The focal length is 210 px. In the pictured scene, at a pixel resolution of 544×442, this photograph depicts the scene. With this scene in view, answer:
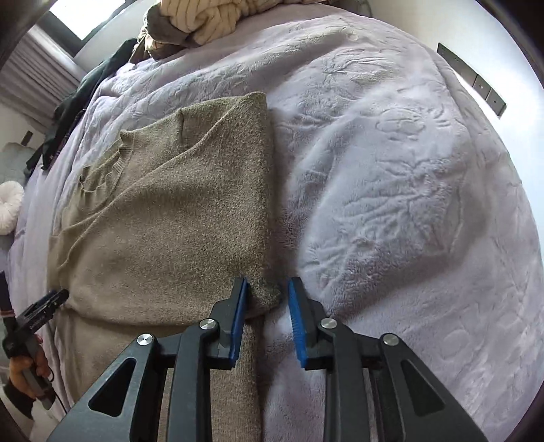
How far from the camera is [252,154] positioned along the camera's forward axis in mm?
132

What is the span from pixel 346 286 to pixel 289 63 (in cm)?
18.8

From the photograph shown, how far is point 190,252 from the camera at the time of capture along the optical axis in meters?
0.140

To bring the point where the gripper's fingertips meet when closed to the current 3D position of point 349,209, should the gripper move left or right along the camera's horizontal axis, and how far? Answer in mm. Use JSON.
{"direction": "right", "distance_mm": 40}

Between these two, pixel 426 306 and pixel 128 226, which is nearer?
pixel 426 306

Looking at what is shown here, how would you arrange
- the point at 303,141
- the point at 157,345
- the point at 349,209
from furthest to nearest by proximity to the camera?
the point at 303,141 → the point at 349,209 → the point at 157,345

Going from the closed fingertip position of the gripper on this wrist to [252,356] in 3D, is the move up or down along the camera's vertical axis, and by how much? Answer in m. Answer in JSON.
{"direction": "down", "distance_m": 0.034}

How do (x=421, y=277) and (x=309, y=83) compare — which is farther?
(x=309, y=83)

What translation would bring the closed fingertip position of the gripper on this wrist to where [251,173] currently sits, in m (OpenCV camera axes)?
(-0.011, -0.074, 0.000)

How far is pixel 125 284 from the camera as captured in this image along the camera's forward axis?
6.31 inches

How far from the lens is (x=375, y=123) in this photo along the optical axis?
10.1 centimetres

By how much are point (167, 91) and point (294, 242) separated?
0.769ft

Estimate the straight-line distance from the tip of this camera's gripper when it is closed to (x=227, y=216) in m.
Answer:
0.053

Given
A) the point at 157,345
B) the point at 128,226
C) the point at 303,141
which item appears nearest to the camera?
the point at 157,345

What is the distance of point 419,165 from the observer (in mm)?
83

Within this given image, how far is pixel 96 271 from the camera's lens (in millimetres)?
180

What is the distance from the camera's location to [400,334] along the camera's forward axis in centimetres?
8.0

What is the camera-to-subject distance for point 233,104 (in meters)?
0.151

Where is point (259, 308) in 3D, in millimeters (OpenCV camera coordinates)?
(-4, 42, 109)

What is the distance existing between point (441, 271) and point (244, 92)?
0.653 feet

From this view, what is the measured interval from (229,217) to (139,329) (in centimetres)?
12.8

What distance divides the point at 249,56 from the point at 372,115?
15.2 cm

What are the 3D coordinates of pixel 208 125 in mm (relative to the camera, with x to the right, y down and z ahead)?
(-52, -95, 166)

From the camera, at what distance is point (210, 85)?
0.167 m

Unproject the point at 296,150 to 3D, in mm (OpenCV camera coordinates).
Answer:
(19, -52, 127)

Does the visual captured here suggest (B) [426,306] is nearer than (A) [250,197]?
Yes

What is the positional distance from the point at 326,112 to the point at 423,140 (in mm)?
67
